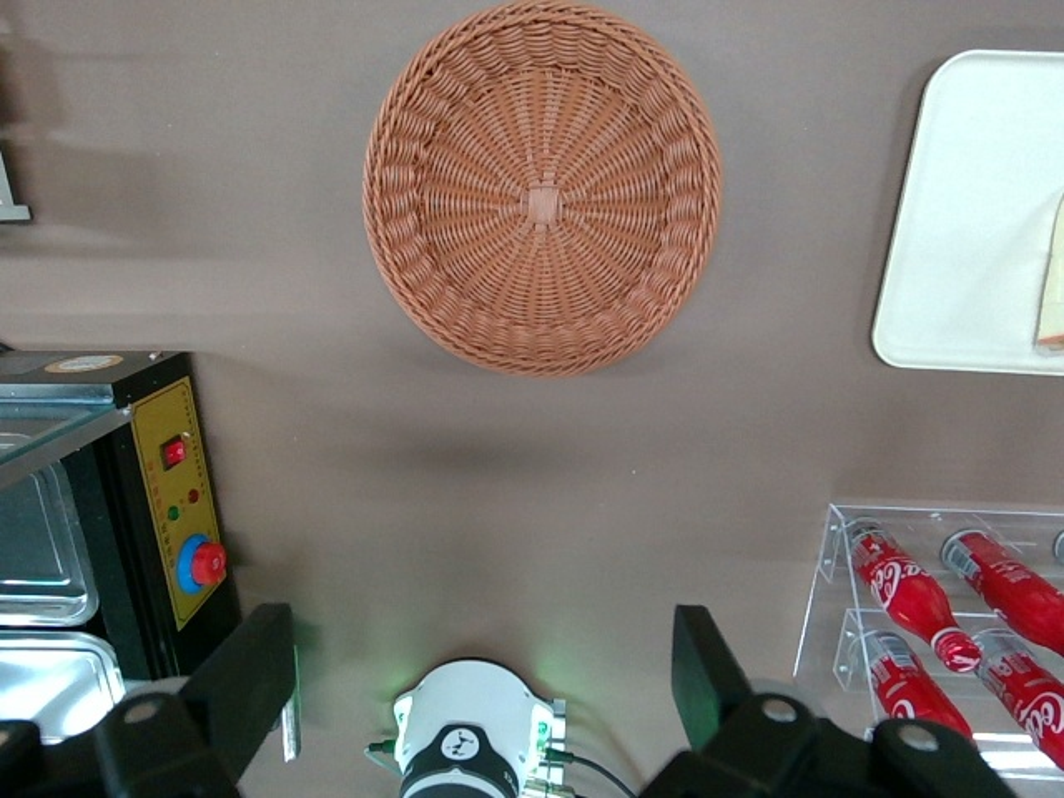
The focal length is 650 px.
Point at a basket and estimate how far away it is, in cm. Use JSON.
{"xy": [541, 190], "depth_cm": 56.2}
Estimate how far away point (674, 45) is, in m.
0.531
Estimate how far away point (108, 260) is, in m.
0.610
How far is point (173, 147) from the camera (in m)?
0.575
